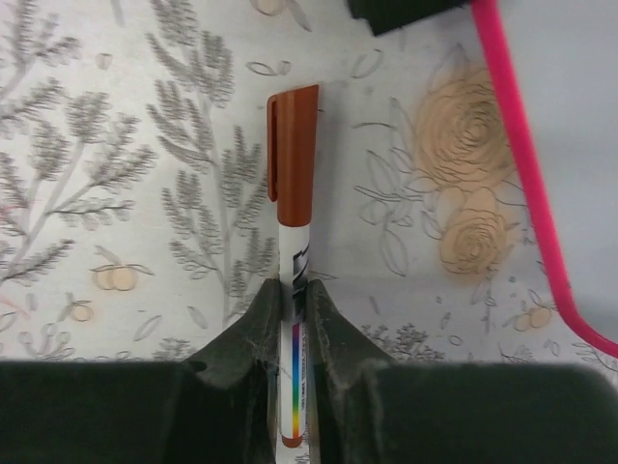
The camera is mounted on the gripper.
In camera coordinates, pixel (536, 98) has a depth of 10.3 cm.
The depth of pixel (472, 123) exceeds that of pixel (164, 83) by 2.0 cm.
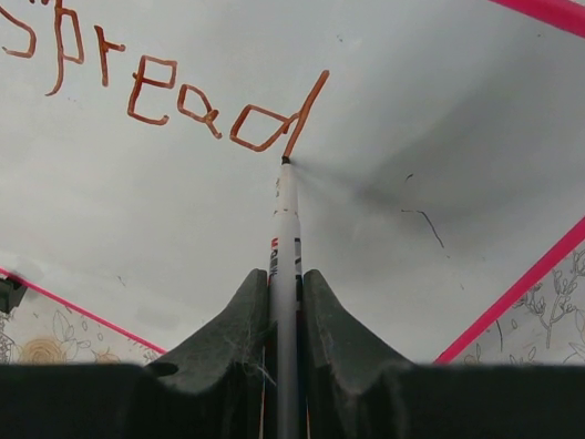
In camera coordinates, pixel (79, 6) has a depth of 17.2 cm.
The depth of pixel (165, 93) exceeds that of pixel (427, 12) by 5.4 cm.
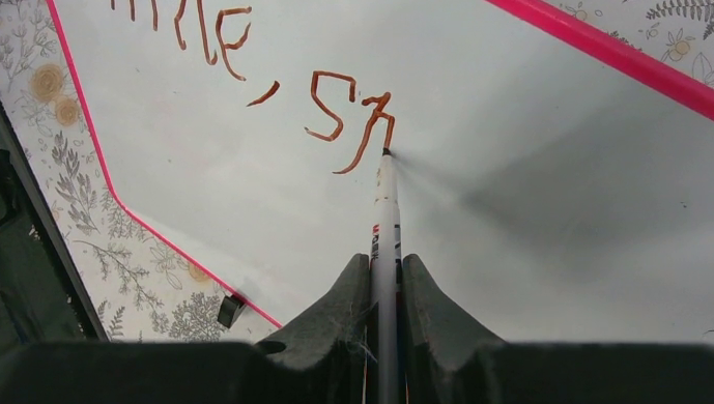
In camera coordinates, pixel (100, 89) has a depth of 29.2 cm.
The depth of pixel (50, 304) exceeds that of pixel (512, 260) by 26.3 cm.
